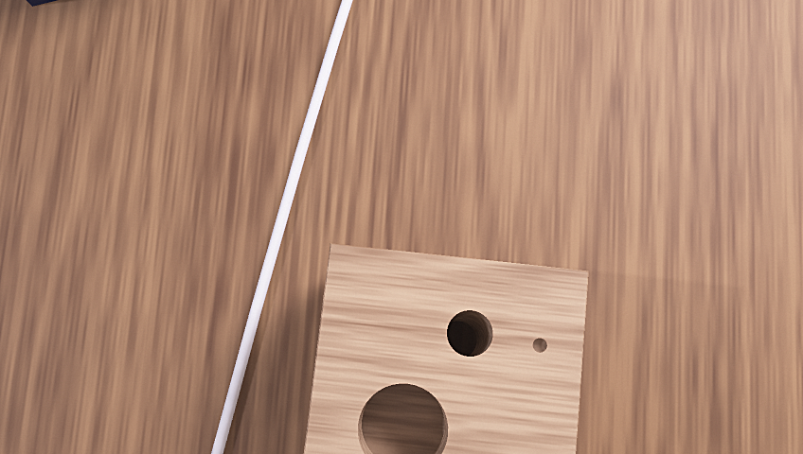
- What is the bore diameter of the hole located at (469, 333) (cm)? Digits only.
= 2
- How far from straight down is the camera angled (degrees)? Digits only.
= 10
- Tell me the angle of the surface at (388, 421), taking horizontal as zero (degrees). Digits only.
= 0
